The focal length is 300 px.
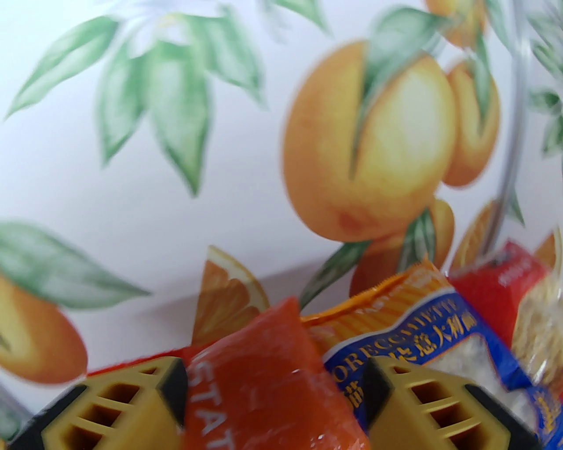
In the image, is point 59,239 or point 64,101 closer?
point 64,101

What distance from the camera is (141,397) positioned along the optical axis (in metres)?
0.064

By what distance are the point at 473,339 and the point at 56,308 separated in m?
0.465

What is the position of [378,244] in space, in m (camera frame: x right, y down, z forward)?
(0.166, 0.027, 0.451)

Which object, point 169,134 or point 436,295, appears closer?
point 436,295

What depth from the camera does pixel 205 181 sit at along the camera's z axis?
1.014ft

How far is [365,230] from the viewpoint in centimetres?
42.6

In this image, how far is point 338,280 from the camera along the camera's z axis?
1.500 feet

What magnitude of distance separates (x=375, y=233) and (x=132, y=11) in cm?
43.3

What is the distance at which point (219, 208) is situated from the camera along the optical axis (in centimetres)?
33.1

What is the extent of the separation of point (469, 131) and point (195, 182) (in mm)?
455

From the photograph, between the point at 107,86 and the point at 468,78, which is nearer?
the point at 107,86

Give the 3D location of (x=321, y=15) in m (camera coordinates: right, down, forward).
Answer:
(0.053, -0.230, 0.256)

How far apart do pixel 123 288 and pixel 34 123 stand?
0.230 metres

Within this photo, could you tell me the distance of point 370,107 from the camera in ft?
1.087

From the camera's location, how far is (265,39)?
0.835 ft

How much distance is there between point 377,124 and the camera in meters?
0.346

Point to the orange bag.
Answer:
(259, 334)
